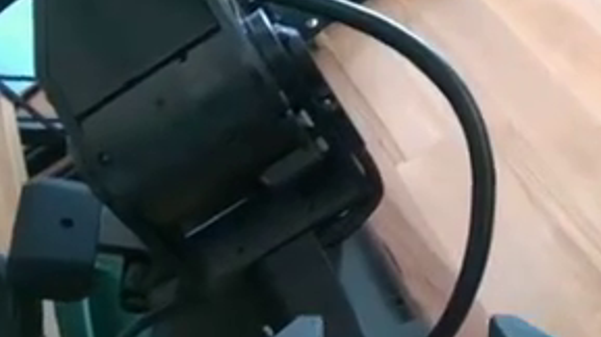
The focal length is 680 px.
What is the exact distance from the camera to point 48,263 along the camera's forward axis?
0.33m

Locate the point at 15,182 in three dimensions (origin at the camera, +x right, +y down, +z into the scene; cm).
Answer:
(-18.0, 1.0, 44.3)

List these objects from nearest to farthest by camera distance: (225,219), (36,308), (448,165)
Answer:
(225,219)
(36,308)
(448,165)

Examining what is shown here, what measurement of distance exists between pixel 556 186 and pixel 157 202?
1.013 feet

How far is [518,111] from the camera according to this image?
19.09 inches

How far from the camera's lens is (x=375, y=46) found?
579mm

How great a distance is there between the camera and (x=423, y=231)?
46.6 cm

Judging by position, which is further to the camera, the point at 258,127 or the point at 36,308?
the point at 36,308

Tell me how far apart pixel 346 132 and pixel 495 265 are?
0.767 feet

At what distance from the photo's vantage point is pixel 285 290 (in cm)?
24.0

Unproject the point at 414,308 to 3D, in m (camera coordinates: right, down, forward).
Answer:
(0.044, 0.053, 0.251)

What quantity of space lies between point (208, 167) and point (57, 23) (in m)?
0.06

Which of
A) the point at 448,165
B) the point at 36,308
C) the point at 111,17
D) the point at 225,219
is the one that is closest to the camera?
the point at 111,17

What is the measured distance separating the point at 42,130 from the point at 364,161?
42.7cm

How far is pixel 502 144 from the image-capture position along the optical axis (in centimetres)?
47.6

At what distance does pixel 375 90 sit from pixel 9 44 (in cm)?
49.0

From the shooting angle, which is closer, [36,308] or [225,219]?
[225,219]

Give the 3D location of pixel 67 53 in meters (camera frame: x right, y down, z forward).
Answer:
(-0.071, -0.035, 0.217)

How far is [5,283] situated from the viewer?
36.1cm

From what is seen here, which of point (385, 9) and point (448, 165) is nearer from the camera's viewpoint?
point (448, 165)

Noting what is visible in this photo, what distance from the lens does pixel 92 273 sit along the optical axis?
336mm

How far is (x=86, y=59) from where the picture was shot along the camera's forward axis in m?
0.22

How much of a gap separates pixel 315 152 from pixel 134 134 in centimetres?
6.0
